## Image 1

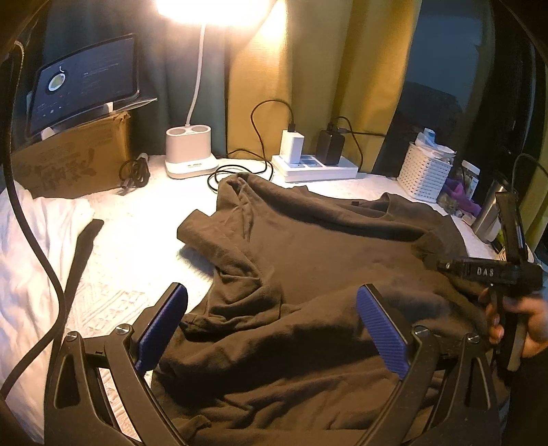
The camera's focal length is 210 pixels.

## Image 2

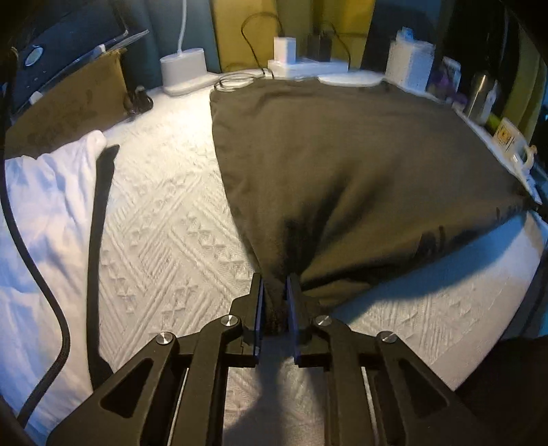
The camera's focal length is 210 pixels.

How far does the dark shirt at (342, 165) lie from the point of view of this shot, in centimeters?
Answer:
16.1
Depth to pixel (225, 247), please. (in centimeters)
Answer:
13.8
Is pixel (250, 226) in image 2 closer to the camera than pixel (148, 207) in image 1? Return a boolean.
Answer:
True
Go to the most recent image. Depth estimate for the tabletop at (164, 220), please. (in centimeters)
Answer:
14.9
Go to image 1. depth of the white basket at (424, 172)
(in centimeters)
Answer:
36.2
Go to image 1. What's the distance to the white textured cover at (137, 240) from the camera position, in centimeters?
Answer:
22.3
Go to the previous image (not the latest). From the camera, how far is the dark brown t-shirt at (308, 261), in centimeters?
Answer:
24.0
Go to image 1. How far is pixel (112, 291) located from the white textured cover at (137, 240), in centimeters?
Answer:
7.6
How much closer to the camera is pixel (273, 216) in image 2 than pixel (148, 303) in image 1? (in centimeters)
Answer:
3.1
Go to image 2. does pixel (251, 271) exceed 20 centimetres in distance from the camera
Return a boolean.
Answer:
False
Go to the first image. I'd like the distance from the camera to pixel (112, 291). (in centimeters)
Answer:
16.6
